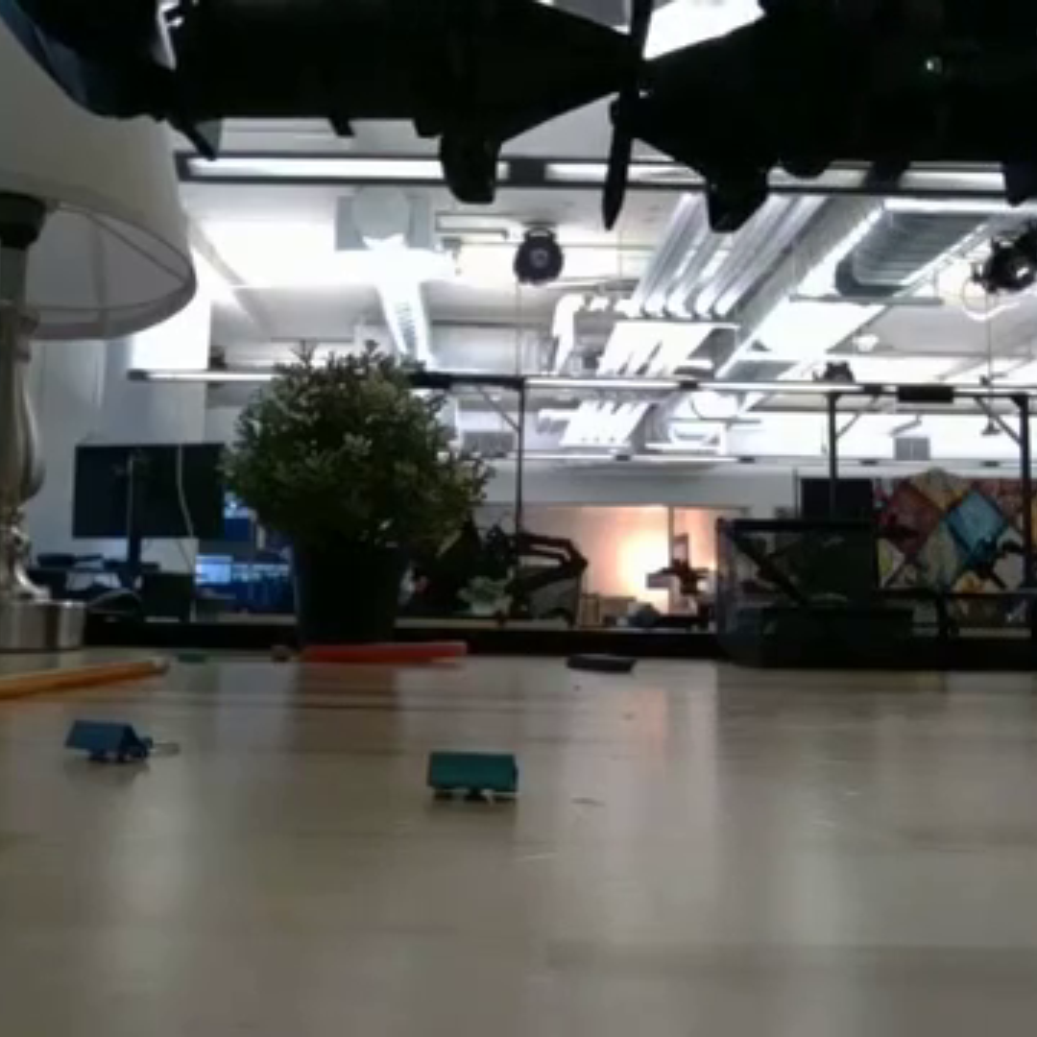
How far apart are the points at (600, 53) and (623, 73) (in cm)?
1.5
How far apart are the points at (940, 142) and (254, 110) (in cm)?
32.3
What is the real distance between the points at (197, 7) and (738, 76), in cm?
24.5
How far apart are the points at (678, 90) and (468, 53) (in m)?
0.09
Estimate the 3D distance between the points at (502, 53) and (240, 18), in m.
0.12
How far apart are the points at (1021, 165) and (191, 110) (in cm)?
39.8
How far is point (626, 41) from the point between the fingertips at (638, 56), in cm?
0.9
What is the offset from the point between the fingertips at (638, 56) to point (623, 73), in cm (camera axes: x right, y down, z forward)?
-0.6, 0.8, 0.1
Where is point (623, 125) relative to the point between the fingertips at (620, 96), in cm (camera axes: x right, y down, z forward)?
0.3, 0.8, 1.2
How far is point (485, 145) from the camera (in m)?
0.52
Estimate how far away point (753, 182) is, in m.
0.50
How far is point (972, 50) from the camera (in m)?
0.43
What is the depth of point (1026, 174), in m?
0.46
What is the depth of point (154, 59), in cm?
44.1
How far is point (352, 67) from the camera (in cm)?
42.1
